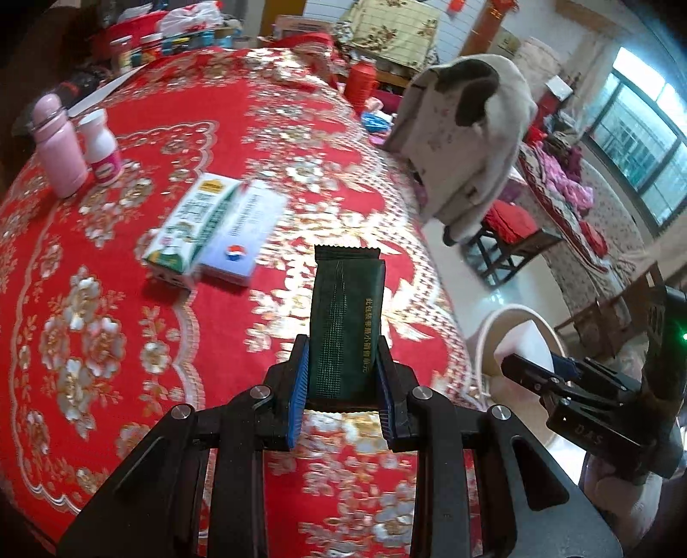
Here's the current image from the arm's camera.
**Would the dark green snack wrapper go between two walls 0.01 metres apart?**
no

